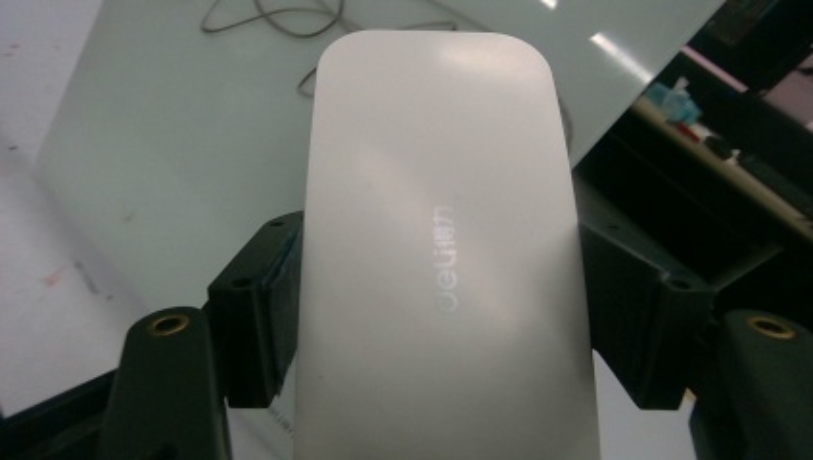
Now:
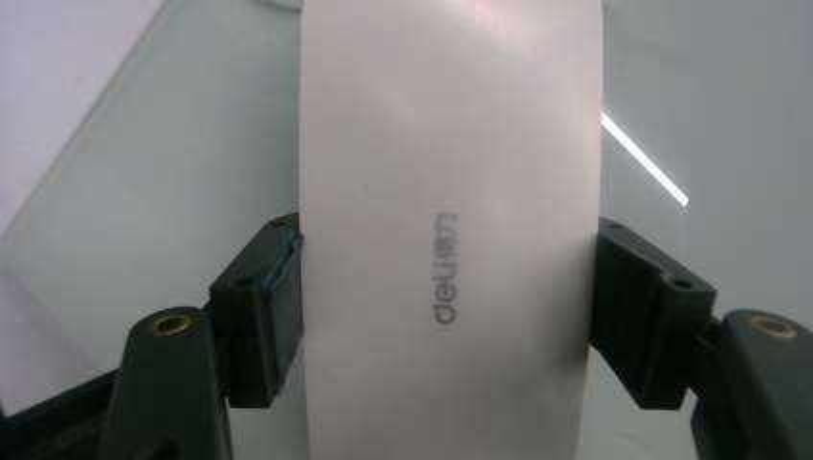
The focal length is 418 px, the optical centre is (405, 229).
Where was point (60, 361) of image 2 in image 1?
[63, 229]
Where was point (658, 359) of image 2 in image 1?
on the gripper
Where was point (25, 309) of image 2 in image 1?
[48, 200]
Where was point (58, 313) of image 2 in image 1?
[65, 203]
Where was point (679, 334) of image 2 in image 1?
on the gripper
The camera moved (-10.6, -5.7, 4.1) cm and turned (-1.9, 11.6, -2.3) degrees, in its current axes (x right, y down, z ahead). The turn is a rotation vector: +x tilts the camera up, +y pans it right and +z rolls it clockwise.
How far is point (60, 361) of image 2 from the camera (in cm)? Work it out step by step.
Match in image 1: (63, 229)
Lens distortion: small
Corrected for the turn = (63, 229) rotated by (1.9, -11.6, 2.3) degrees = (-109, 195)
Shift in x = -109 - 60 = -169 px
Pixels from centre = -109 - 405 = -514 px
Depth = (focal length · move right - pixels from centre · move ahead) / shift = (418 · (-10.6) - (-514) · 4.1) / (-169) = (-4430.8 - (-2107.4)) / (-169) = -2323.4 / (-169) = 13.7 cm
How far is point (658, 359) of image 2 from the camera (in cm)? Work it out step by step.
Match in image 1: it moves with the camera, so can't triangulate
Depth ≈ 7.2 cm
